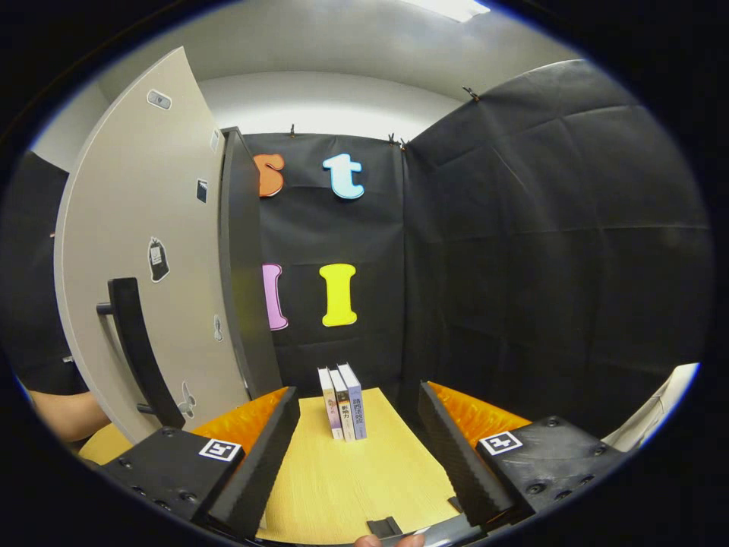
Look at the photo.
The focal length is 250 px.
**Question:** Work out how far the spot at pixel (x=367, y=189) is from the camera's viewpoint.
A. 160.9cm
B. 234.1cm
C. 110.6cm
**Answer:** C. 110.6cm

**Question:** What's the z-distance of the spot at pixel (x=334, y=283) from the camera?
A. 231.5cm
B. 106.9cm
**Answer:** B. 106.9cm

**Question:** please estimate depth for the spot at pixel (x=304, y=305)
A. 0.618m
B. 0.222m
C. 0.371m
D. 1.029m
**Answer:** D. 1.029m

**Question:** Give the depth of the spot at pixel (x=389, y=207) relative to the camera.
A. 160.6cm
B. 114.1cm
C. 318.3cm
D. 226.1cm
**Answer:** B. 114.1cm

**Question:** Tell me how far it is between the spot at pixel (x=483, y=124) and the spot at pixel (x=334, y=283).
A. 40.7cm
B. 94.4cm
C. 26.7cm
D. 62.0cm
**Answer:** B. 94.4cm

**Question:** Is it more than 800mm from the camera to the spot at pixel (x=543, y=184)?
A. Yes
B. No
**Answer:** B. No

